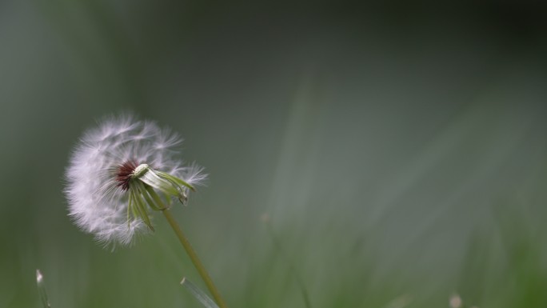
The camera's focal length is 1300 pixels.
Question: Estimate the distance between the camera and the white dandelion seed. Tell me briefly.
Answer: 0.37 metres.

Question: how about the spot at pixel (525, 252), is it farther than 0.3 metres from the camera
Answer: Yes

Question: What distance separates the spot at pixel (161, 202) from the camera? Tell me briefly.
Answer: Around 0.36 metres.

